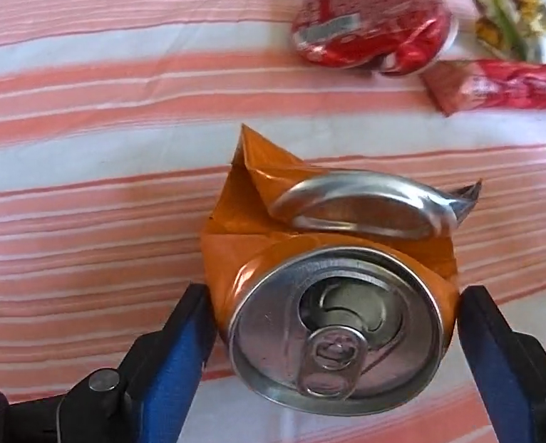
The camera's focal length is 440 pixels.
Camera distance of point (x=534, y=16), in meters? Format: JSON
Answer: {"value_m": 0.223}
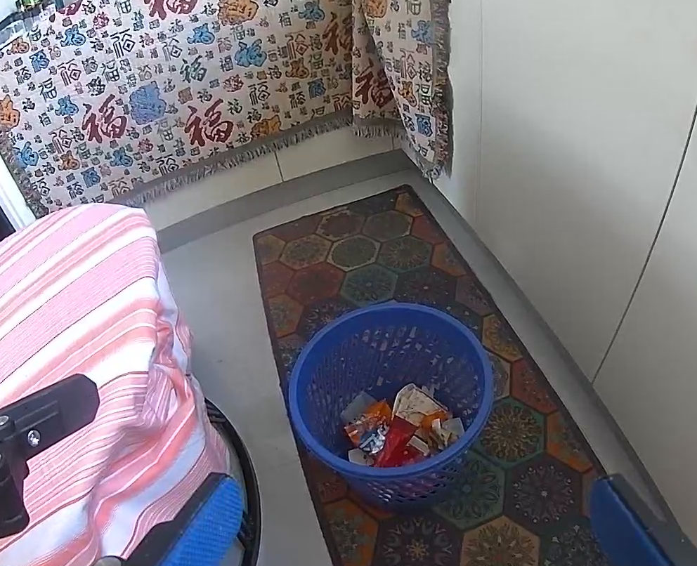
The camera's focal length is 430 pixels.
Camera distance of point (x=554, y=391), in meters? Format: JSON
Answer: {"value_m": 0.683}
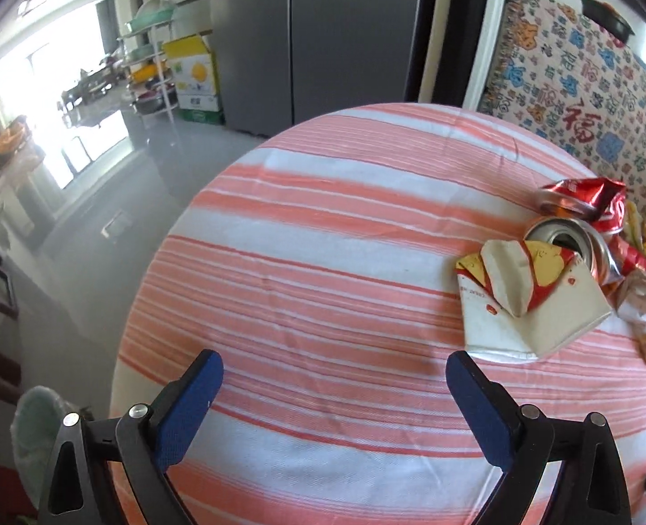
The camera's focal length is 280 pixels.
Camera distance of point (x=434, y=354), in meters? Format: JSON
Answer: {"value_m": 0.108}
